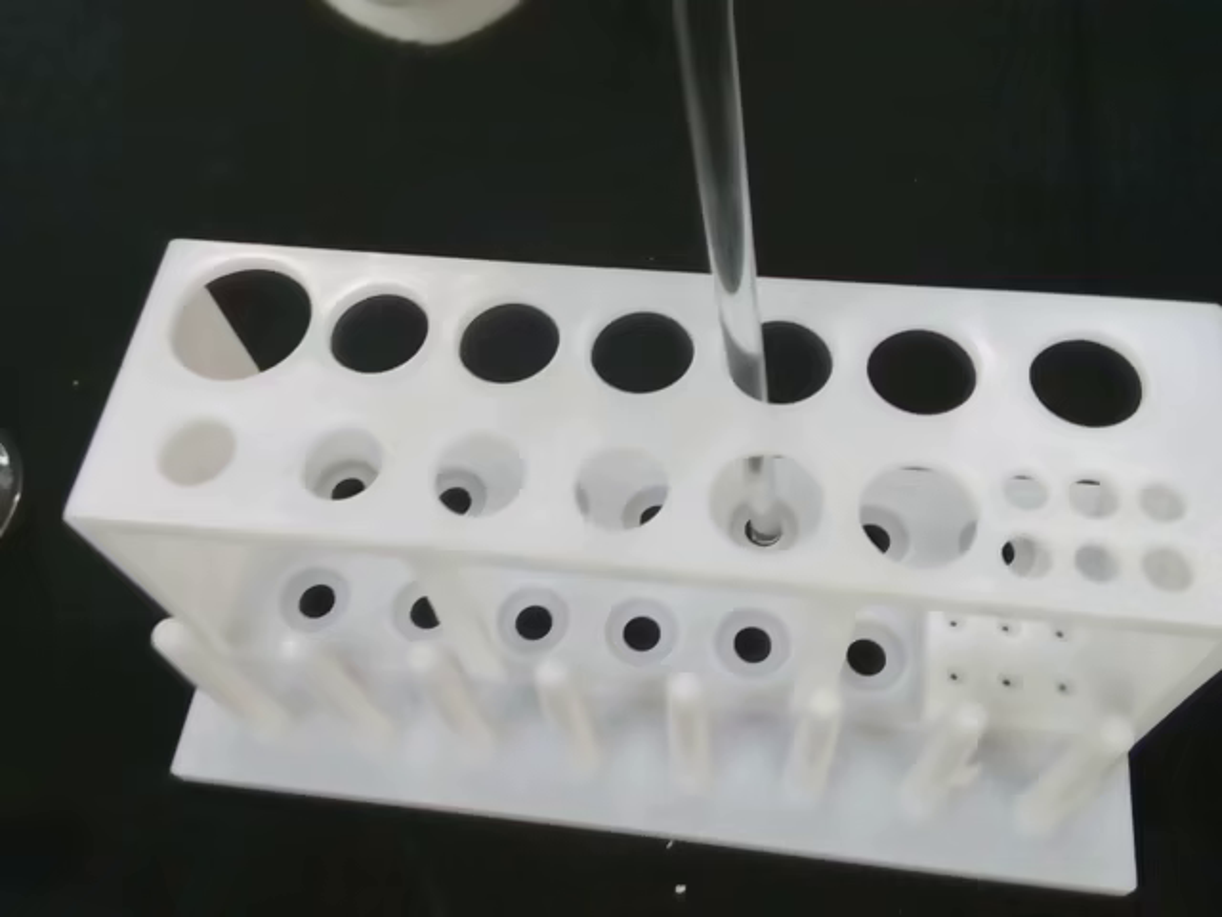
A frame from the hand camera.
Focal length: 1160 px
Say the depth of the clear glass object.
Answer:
About 15.8 cm.
